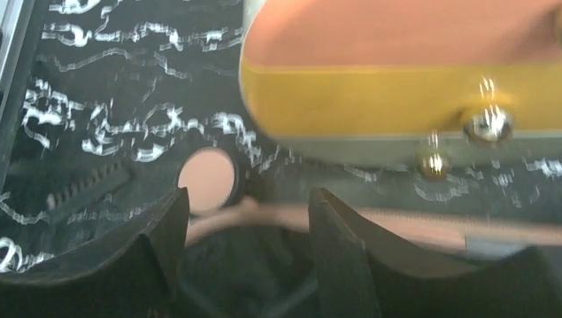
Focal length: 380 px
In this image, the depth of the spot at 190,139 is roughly 333 mm.
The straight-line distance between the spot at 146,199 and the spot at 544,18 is 289 mm.
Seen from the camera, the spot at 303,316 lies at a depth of 263 mm.
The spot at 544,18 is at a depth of 131 mm.
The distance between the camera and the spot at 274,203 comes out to 315 mm.
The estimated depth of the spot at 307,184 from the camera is 318 mm.
